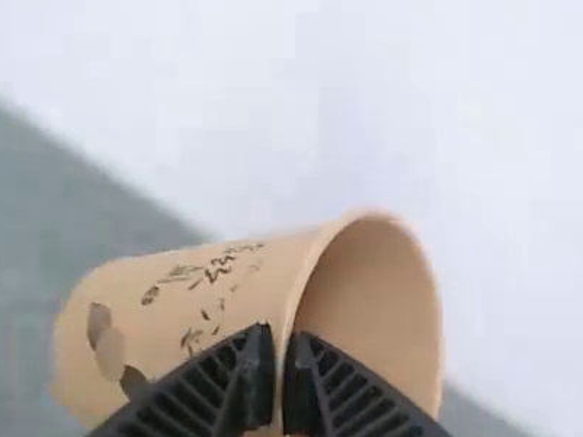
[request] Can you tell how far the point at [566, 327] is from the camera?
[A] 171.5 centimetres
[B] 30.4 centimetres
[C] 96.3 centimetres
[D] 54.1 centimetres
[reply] [D]
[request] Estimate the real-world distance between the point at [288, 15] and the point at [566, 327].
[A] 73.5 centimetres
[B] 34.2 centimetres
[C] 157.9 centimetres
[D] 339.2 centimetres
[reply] [B]
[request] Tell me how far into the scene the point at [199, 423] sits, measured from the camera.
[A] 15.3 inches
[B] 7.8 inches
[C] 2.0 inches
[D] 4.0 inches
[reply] [D]
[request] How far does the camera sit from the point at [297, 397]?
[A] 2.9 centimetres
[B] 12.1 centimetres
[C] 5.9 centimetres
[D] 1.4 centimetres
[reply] [B]
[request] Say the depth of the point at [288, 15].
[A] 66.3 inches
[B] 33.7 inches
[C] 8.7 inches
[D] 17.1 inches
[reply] [D]
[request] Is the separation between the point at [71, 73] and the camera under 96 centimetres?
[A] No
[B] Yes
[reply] [B]
